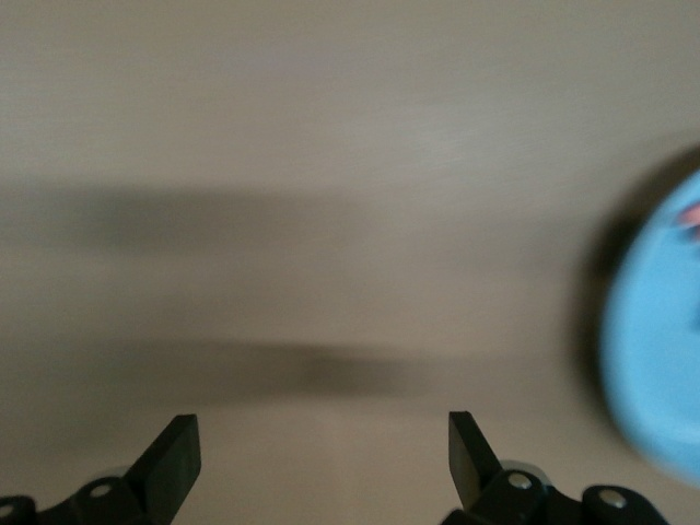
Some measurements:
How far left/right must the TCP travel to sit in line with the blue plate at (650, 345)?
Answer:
right by 172 millimetres
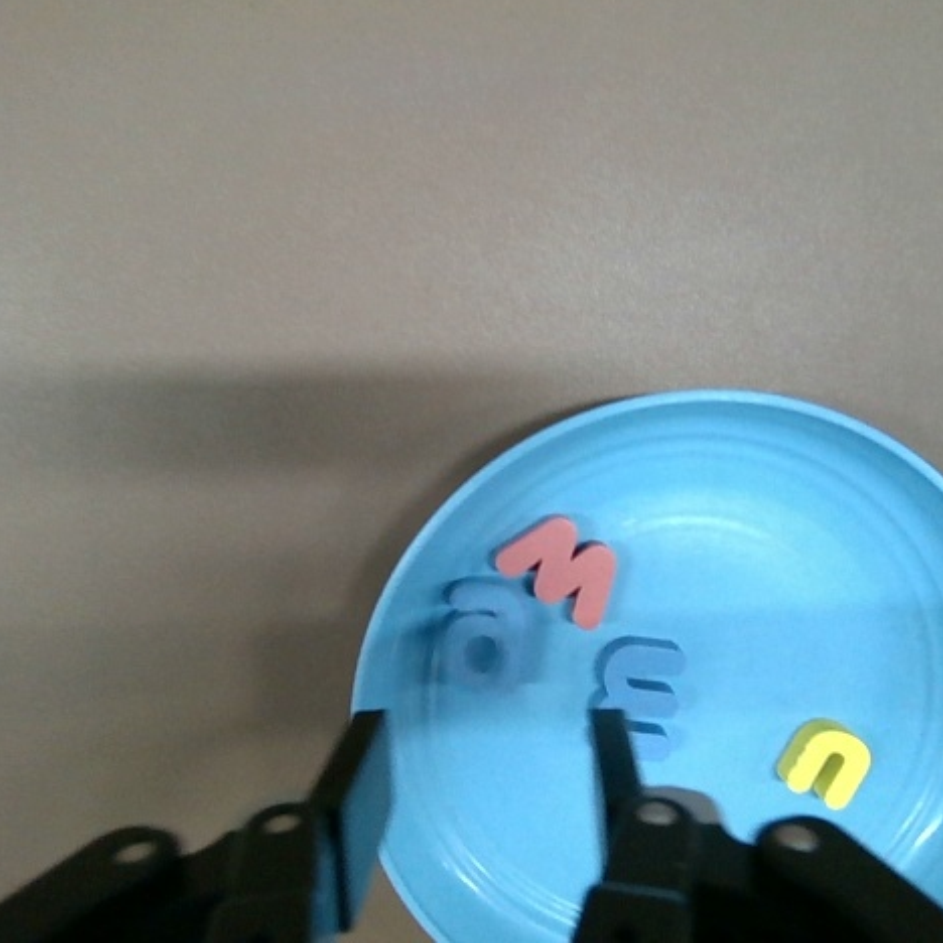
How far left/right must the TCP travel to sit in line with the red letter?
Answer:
right by 20 millimetres
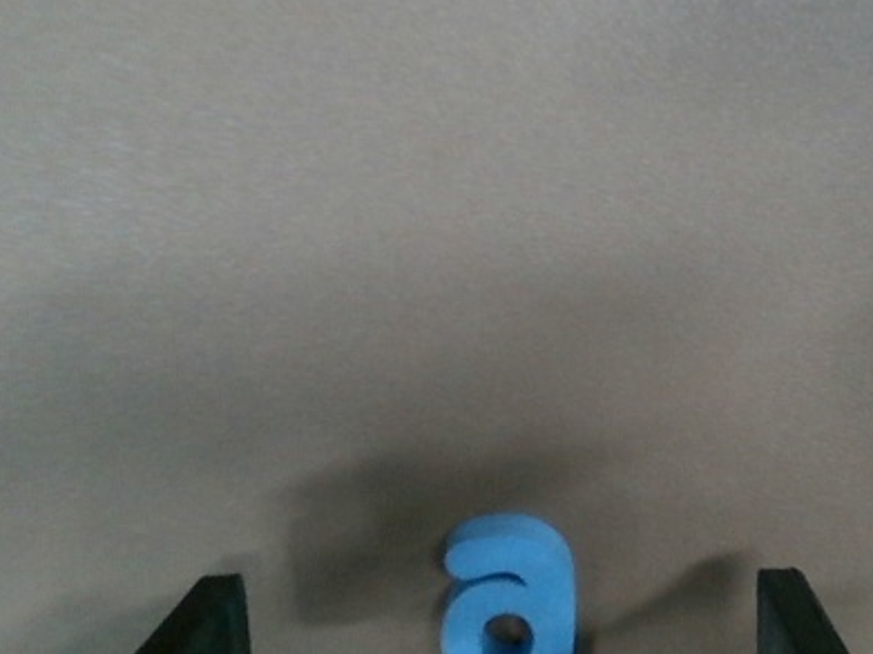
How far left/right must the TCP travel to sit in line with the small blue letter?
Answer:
right by 3 millimetres
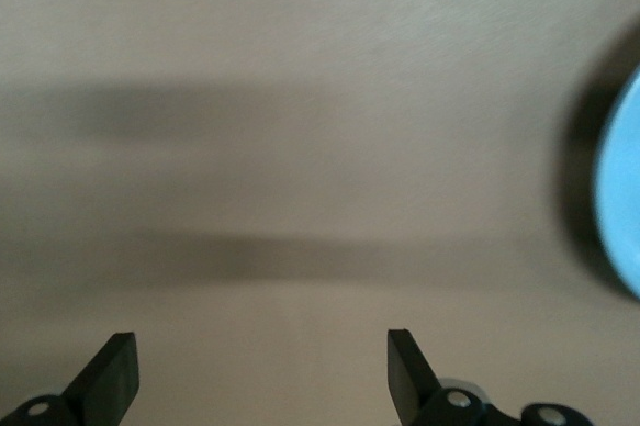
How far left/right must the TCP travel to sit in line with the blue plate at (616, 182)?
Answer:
right by 184 millimetres
